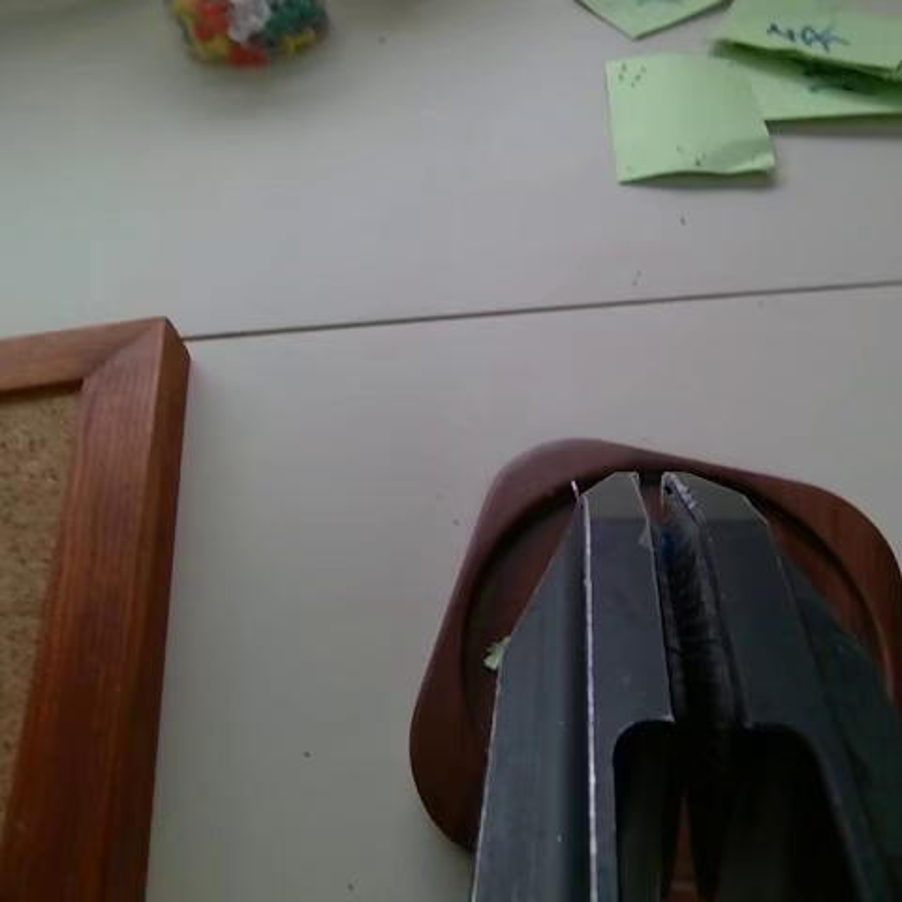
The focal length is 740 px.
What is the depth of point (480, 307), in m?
0.218
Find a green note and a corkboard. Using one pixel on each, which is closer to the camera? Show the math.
Green note: at (684, 113), depth: about 27.4 cm
Corkboard: at (8, 446), depth: about 17.4 cm
Compare the depths: 17.4 < 27.4
Answer: corkboard
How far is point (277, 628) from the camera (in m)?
0.158
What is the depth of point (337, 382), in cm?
19.8
